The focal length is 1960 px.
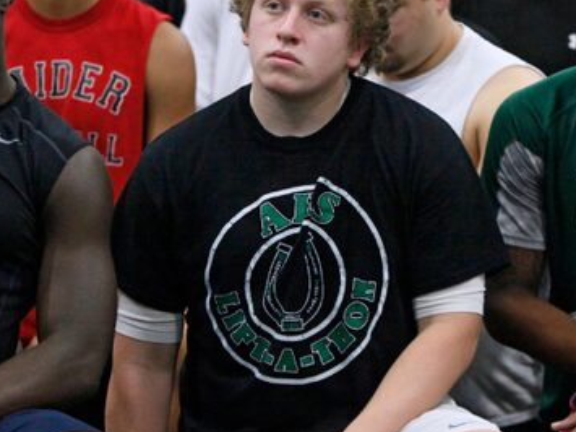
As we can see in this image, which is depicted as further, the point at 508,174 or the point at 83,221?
the point at 508,174

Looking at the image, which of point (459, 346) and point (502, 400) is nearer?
point (459, 346)

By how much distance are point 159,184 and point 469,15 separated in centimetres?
234

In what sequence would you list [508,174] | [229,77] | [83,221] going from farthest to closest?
1. [229,77]
2. [508,174]
3. [83,221]

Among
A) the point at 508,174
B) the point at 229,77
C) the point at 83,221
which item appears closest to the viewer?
the point at 83,221

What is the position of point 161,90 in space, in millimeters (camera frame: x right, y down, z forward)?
(-351, -349, 5444)

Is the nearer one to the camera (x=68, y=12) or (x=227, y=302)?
(x=227, y=302)

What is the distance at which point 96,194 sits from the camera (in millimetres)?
4207

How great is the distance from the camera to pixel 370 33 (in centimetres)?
449

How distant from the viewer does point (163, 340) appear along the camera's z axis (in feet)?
14.6

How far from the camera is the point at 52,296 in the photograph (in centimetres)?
416

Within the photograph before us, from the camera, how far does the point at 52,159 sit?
166 inches

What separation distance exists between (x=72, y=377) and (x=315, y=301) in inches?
22.2

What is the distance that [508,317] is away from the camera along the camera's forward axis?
475 centimetres

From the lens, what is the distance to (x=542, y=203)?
16.2 ft

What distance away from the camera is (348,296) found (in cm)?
431

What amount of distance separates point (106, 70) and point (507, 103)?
3.76 feet

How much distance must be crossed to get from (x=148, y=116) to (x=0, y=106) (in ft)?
3.89

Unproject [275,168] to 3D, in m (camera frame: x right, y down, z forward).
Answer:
(-0.03, -0.11, 4.34)

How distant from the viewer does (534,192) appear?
4.94 m

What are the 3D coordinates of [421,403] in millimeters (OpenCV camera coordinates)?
(285, 401, 4212)

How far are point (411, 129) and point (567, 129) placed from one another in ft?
2.04

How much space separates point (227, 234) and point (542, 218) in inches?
39.2
